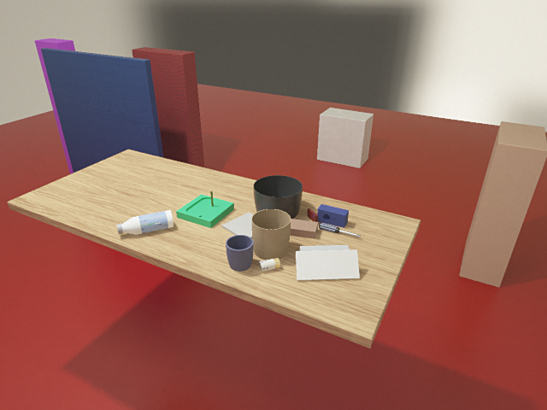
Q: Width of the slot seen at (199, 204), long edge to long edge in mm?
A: 44 mm
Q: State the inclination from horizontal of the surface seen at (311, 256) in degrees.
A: 46°
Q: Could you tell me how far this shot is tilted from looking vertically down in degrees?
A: 61°
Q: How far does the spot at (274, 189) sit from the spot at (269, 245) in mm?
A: 342 mm
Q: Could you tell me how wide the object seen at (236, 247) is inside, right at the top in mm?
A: 64 mm
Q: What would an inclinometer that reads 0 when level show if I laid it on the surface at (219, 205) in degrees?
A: 0°
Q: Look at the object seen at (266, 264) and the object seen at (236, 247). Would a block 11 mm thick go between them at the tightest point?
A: yes
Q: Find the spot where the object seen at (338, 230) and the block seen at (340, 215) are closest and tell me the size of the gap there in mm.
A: 24 mm
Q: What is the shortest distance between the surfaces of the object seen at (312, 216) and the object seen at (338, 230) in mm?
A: 21 mm
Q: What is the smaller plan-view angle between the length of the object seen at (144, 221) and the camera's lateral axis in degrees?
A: 23°
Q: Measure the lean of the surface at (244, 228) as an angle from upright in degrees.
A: 90°
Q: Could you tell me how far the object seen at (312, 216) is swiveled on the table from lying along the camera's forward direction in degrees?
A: 26°
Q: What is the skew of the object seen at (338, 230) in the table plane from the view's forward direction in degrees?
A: 63°
